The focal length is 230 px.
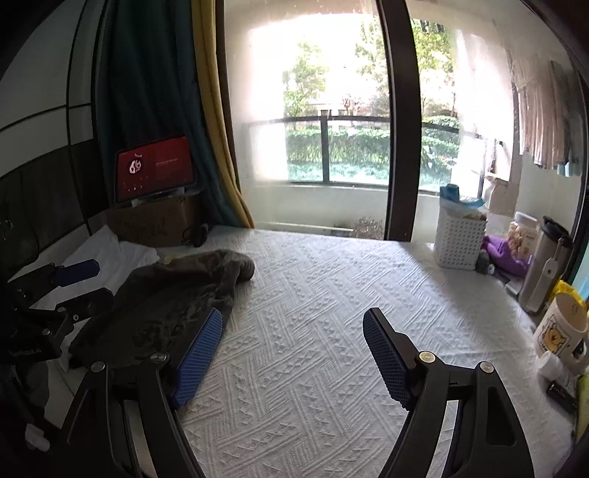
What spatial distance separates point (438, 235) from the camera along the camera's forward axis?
1.408 ft

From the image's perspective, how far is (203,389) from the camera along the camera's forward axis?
0.222m

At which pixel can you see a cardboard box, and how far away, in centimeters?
(154, 220), 50.6 centimeters

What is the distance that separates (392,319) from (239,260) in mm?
268

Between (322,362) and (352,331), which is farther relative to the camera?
(352,331)

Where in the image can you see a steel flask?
[544,268]

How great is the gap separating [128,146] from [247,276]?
24.94 inches

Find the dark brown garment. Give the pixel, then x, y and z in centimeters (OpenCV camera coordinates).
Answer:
(176,294), at (-19.8, 7.4, 34.5)

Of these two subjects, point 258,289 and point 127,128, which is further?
point 127,128

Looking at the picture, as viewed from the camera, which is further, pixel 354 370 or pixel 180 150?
pixel 180 150

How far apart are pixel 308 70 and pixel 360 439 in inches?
29.09

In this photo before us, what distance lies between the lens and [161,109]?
50.7cm

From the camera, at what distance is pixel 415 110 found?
15.30 inches

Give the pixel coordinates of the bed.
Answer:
(313, 313)

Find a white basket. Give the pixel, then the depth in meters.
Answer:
[459,242], 0.365 meters

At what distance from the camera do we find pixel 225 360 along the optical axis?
263 millimetres

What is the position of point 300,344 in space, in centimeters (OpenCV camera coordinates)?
(1.0, 12.4, 28.2)

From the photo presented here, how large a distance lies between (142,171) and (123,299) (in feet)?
1.248

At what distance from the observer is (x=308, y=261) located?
46.4 centimetres

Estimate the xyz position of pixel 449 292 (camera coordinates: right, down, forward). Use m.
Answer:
(0.286, 0.076, 0.337)

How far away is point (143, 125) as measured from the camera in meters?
0.528

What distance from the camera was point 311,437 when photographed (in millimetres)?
171

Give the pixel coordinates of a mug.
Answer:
[563,324]
